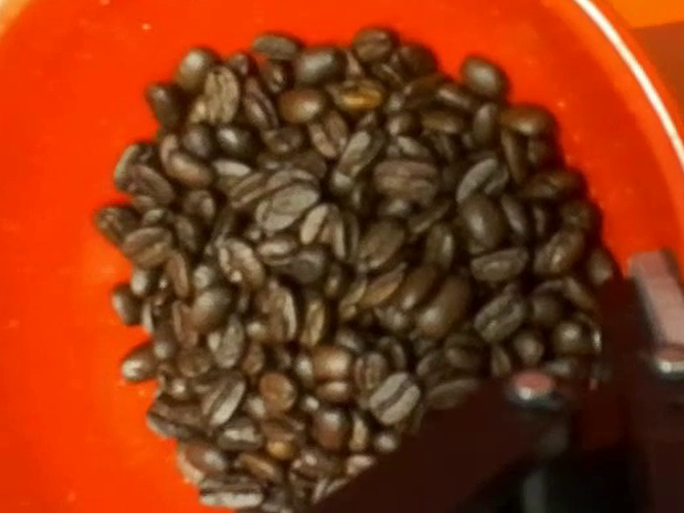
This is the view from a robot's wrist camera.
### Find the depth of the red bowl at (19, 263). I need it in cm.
Depth: 22.1cm.

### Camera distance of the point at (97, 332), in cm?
Somewhere near 23.6cm.

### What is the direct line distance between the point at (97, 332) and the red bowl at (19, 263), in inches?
It comes to 1.0in.

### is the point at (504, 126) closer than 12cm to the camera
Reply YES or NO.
NO

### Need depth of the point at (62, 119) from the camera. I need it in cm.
21.6cm.

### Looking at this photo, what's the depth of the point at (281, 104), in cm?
Close to 22.6cm.

